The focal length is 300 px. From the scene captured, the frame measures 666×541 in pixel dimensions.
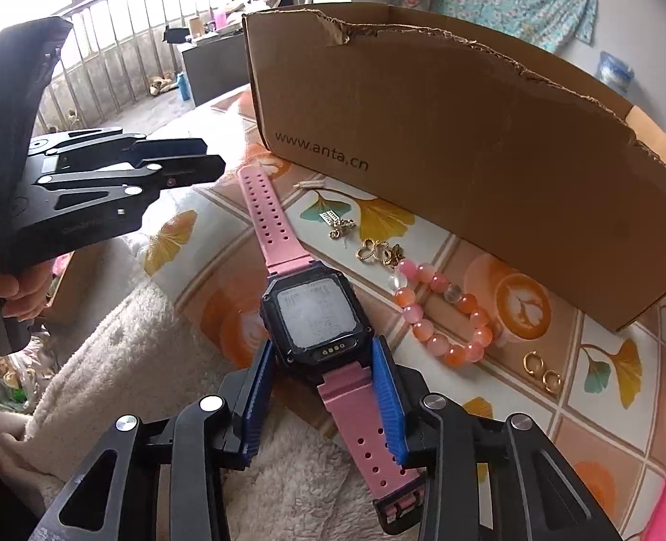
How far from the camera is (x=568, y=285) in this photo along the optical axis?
5.53 inches

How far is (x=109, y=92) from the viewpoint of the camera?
4.584 ft

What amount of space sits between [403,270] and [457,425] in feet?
0.355

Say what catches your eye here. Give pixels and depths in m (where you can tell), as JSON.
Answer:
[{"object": "white fleece cloth", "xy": [309, 512]}, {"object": "pink bead bracelet", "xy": [438, 325]}, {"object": "cardboard box", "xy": [462, 120], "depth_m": 0.111}, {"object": "pink watch", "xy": [315, 313], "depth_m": 0.117}]

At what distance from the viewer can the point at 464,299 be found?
15.4cm

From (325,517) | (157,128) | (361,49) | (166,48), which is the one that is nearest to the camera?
(325,517)

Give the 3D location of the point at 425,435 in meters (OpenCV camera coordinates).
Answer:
(0.025, 0.044, 0.067)

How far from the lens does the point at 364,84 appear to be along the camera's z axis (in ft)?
0.426

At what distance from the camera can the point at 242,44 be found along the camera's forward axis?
3.457 ft

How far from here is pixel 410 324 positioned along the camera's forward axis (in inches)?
5.86

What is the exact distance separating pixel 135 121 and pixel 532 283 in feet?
6.780

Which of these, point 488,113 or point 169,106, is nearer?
point 488,113

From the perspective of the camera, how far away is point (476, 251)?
17.4 cm

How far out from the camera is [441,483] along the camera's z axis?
48 millimetres

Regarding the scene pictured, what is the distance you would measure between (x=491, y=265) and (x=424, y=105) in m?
0.107

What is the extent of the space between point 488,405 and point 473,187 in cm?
11.5

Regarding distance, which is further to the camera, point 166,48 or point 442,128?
point 166,48

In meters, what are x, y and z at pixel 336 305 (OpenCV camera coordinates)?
(0.001, 0.014, 0.120)
